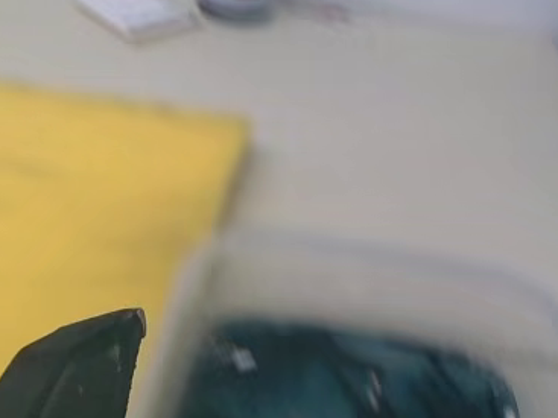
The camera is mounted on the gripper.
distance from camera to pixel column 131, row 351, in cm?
9.8
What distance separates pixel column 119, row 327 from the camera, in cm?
9.2
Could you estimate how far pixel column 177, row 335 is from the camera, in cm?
21.8
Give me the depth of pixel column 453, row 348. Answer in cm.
25.2
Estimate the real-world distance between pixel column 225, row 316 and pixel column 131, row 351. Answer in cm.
14.8
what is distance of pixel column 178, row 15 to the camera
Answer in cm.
52.5
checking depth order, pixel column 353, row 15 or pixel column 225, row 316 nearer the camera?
pixel column 225, row 316
